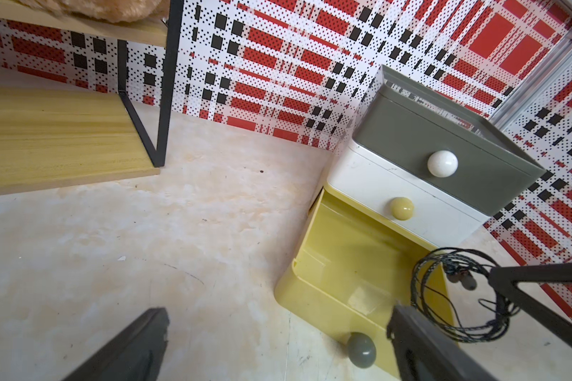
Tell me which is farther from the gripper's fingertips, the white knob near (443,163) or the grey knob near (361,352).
the white knob
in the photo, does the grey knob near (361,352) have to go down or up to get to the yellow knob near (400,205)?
up
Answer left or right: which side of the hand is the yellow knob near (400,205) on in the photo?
right
